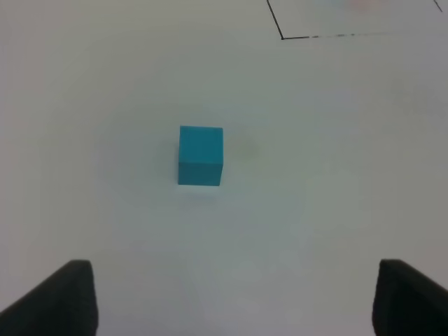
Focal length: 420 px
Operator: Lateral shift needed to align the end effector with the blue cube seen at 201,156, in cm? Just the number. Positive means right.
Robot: -2.5
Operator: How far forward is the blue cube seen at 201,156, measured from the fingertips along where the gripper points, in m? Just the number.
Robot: 0.237
